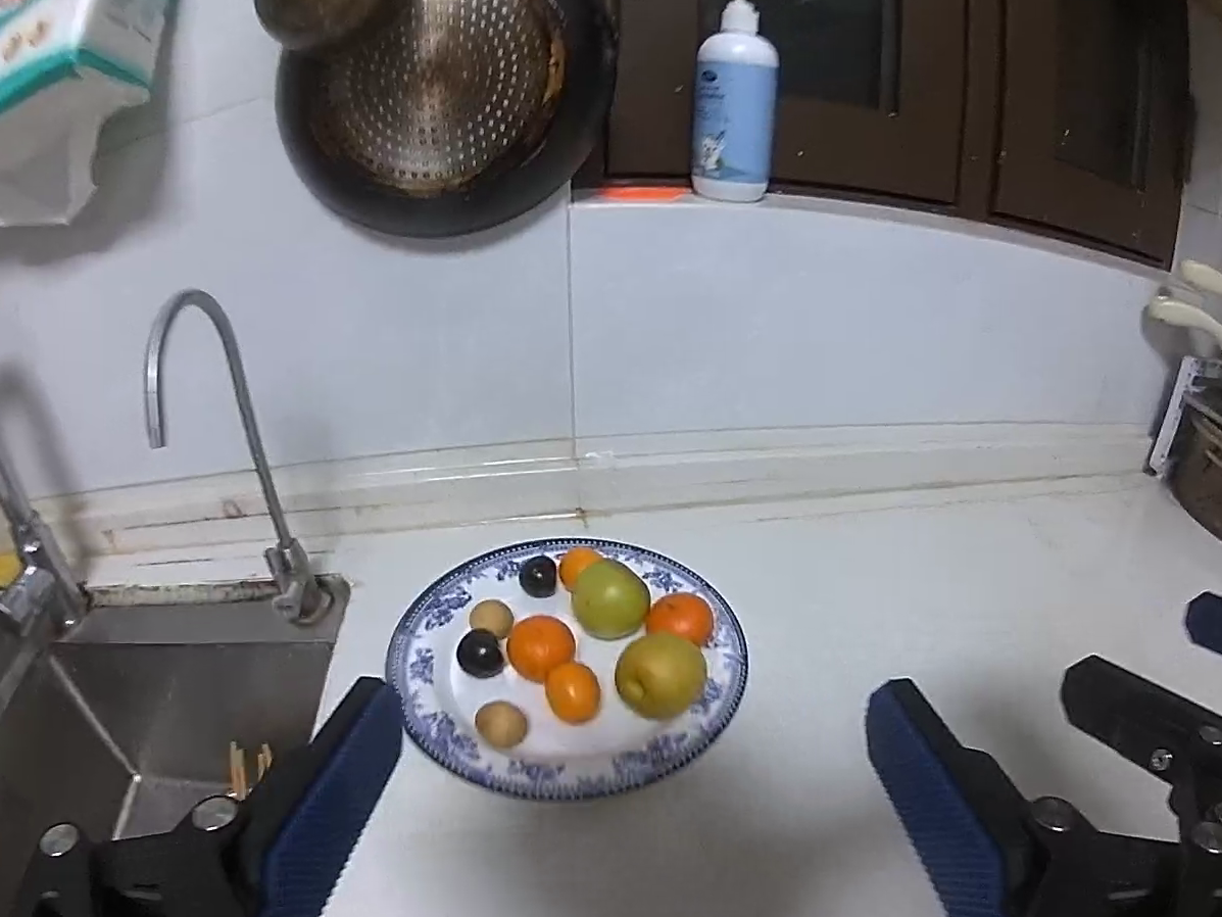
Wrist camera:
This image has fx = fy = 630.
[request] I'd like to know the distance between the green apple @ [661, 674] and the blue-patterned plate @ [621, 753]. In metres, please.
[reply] 0.048 m
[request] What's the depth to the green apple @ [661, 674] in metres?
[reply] 0.325 m
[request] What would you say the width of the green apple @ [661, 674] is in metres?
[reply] 0.048 m
